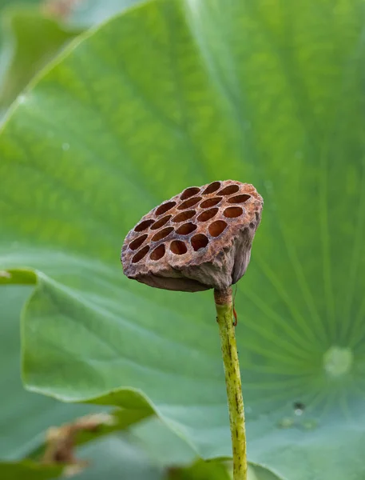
If you stretched a string from the green stem at (x=232, y=381) straight to the lotus seed pod at (x=195, y=238), how long would it be?
about 0.094 m
Any idea how far pixel (x=176, y=245) is from pixel (x=220, y=187)?
about 0.062 m
From this vantage point, how far off is the lotus seed pod at (x=195, y=238)?
about 0.681 m
